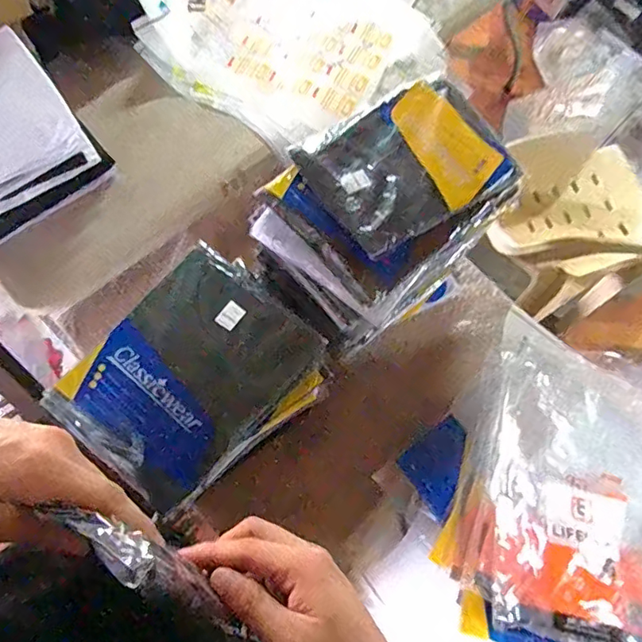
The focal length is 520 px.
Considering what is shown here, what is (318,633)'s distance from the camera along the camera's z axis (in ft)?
0.886

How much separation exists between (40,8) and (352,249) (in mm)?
741

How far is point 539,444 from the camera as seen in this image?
2.167 ft

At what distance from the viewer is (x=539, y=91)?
210.4 cm

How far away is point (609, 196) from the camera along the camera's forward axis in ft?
4.553

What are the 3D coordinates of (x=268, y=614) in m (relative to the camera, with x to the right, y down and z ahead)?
(-0.029, 0.158, 0.279)

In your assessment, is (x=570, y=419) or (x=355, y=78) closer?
(x=570, y=419)

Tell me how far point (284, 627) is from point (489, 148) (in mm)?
618

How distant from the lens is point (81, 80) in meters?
0.940

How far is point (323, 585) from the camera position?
0.280m

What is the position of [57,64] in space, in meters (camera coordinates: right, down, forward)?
(-0.480, -0.466, 0.920)

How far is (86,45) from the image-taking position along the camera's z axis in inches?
37.07

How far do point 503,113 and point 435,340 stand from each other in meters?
1.527

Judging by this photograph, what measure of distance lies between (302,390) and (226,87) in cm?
62.0

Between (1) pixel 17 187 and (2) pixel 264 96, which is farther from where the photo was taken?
(2) pixel 264 96

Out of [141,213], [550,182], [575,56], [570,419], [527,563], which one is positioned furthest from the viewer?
[575,56]

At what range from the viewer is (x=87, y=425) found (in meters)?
0.630

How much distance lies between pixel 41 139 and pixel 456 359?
743mm

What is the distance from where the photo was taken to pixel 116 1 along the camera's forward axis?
3.101 feet

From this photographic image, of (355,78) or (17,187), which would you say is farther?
(355,78)

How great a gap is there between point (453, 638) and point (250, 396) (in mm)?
443

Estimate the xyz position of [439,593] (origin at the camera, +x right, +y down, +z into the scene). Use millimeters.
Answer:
(165, 386, 756)

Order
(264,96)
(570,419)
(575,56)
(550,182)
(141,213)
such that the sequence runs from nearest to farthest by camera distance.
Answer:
(570,419) → (141,213) → (264,96) → (550,182) → (575,56)
